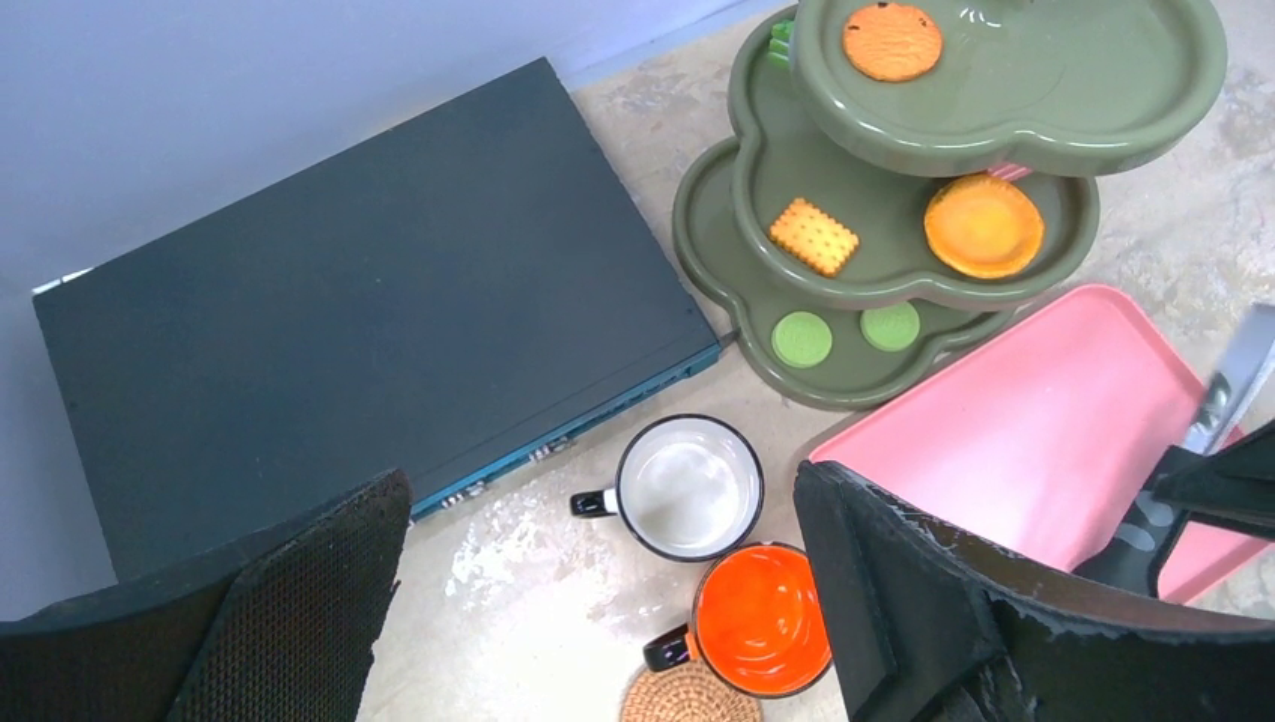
Operator: If you cut the picture in two and binned the half with the brown biscuit at pixel <892, 38>, which half, left or right, did you bin?
Options: left | right
Robot: right
Operator: If you swept your eyes up from the bottom edge of the picture, which of the brown biscuit at pixel <892, 38> or the square biscuit at pixel <808, 232> would you come to first?
Options: the brown biscuit | the square biscuit
Robot: the square biscuit
Operator: Once the picture is rotated 180 degrees, which would have the smaller top-origin y pixel value, the brown biscuit at pixel <892, 38> or the square biscuit at pixel <808, 232>?
Options: the square biscuit | the brown biscuit
Robot: the square biscuit
